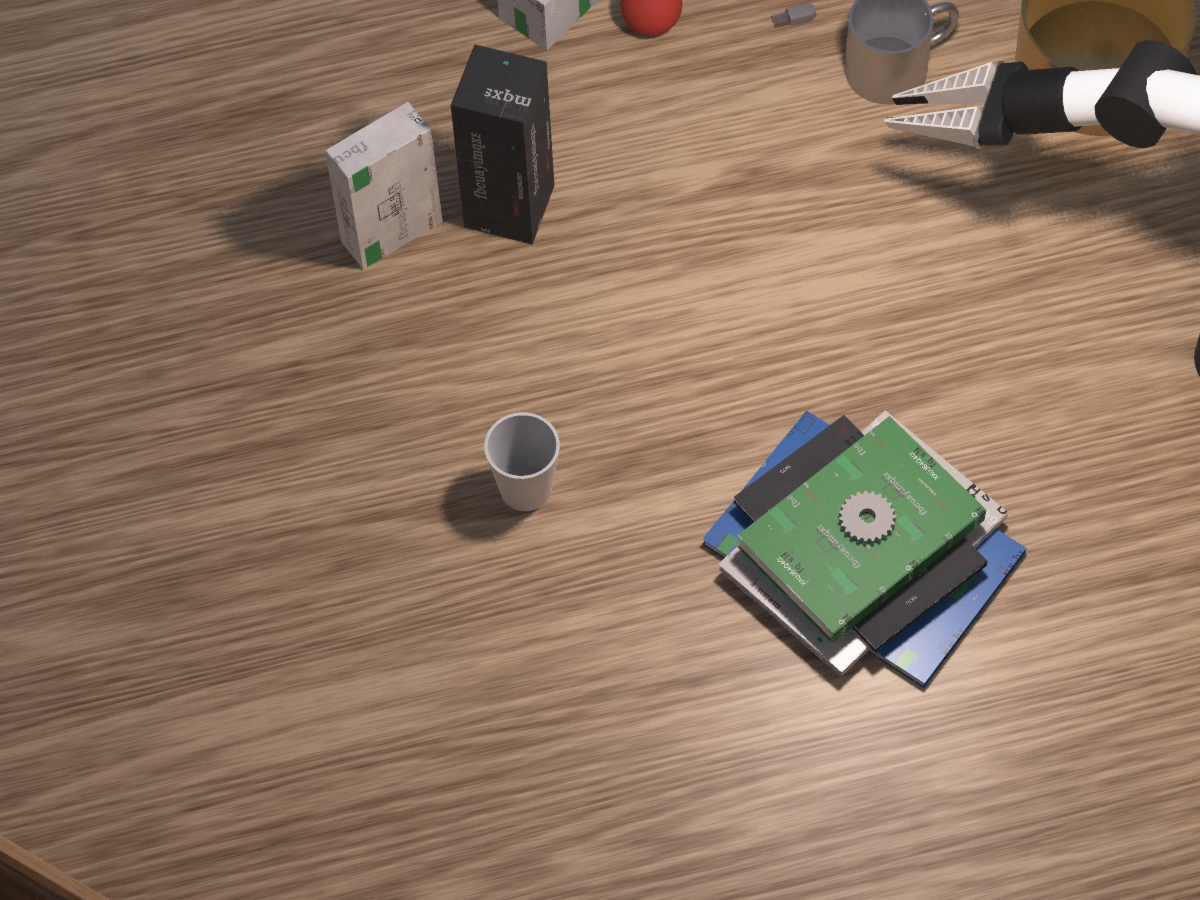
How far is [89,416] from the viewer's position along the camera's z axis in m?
2.95

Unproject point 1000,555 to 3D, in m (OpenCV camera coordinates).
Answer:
(0.368, 0.097, 2.845)

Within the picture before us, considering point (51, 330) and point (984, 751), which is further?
point (51, 330)

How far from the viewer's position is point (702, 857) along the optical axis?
2725 millimetres

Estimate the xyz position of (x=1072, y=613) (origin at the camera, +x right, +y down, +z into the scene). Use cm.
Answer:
(43.1, 14.9, 282.8)

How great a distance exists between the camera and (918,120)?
9.563ft

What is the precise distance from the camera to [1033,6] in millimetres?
3101

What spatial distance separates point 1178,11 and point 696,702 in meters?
0.87

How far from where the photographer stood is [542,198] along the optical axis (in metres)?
3.02

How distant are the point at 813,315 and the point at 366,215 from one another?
0.44 metres

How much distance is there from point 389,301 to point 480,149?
19.2 cm

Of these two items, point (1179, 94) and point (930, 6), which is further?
point (930, 6)

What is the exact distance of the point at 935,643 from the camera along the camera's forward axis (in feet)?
9.20

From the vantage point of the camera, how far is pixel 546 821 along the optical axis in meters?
2.74

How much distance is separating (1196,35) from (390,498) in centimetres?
95.0

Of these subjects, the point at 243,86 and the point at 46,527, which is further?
the point at 243,86

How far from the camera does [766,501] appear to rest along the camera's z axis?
9.357 feet
